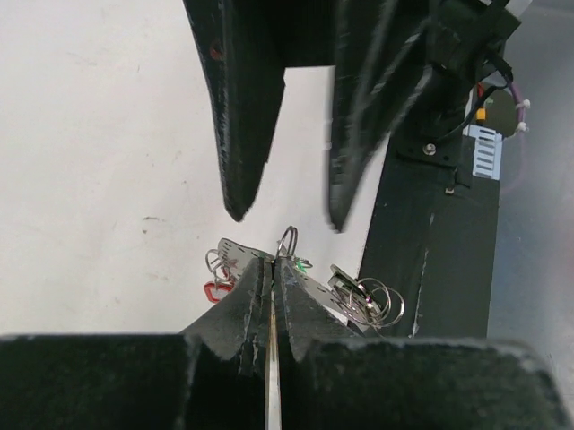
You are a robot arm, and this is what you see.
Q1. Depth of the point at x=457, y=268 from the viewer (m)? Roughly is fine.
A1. 0.40 meters

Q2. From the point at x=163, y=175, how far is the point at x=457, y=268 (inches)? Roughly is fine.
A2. 13 inches

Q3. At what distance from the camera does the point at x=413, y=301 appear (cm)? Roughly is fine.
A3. 39 centimeters

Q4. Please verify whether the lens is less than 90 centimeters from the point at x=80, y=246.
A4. Yes

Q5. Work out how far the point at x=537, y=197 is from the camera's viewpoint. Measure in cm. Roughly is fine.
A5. 44 centimeters

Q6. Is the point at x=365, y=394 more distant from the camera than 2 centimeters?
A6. Yes

